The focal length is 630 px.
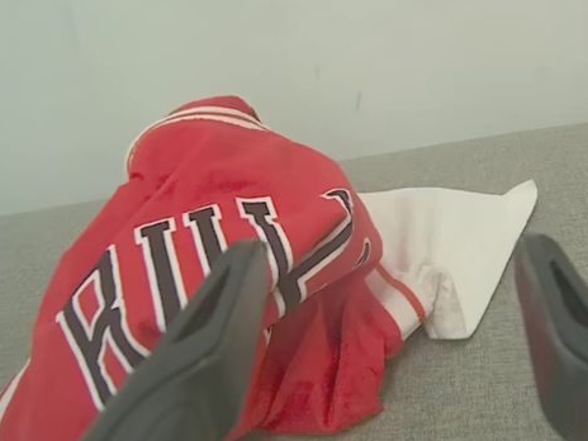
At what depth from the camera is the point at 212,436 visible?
8.9 centimetres

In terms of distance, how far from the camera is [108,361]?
7.79 inches

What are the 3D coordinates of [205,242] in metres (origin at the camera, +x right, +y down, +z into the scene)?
(-0.028, 0.007, 0.216)

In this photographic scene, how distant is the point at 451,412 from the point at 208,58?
52.1 cm

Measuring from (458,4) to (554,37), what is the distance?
0.10 metres

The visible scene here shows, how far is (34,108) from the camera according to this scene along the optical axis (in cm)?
74.0

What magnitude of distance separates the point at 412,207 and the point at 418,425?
172 mm

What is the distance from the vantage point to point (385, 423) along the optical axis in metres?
0.23

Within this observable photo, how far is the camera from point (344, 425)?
9.07 inches

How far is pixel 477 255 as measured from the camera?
303mm

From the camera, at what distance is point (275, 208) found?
23.2 cm

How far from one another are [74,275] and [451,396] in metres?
0.14

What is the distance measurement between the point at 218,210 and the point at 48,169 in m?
0.60

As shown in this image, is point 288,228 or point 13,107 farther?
point 13,107

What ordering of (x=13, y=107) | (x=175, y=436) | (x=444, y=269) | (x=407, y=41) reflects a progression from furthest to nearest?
(x=13, y=107) > (x=407, y=41) > (x=444, y=269) > (x=175, y=436)

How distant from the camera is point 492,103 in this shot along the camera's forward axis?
24.04 inches

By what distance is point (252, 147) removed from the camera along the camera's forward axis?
0.876ft

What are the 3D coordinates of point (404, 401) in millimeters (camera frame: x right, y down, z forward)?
(43, 71, 237)

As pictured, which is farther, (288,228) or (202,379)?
(288,228)

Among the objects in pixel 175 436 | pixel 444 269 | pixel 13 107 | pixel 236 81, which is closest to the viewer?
pixel 175 436

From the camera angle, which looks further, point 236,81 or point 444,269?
point 236,81

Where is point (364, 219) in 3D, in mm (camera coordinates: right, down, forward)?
(28, -1, 248)

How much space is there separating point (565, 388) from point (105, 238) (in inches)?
7.66
